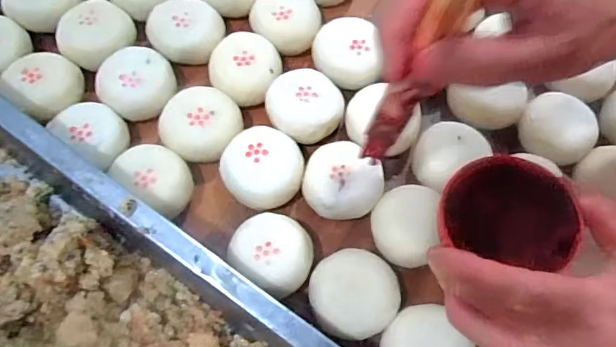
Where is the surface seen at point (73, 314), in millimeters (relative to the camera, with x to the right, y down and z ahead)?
(-119, 72, 252)

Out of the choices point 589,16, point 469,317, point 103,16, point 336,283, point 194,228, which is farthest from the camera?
point 103,16

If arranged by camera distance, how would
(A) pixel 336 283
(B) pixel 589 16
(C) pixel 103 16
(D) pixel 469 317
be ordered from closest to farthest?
(B) pixel 589 16 → (D) pixel 469 317 → (A) pixel 336 283 → (C) pixel 103 16

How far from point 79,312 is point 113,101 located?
133mm

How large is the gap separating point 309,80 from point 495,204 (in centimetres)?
14.1

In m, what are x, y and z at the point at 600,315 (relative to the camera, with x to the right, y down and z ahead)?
(0.115, 0.056, 0.195)

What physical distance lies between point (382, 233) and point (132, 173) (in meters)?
0.151

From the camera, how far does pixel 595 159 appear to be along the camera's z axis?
0.314 m

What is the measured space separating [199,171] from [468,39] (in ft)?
0.632

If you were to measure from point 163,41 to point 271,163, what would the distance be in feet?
0.375

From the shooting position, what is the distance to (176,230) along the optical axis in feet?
0.840

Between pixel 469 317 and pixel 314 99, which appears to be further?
pixel 314 99

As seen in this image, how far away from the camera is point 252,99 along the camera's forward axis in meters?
0.323

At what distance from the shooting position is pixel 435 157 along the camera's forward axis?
303 millimetres

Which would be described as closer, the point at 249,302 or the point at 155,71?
the point at 249,302

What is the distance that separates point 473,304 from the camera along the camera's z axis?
220 millimetres

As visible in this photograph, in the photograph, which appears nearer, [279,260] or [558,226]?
[558,226]

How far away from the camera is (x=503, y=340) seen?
0.718 ft

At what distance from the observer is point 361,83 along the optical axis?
33.3 cm

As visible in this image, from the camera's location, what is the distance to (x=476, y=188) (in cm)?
25.0

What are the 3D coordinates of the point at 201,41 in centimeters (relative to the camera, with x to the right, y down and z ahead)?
(-7.1, -8.9, 33.4)

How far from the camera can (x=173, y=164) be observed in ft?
0.992

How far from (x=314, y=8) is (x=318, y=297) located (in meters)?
0.197
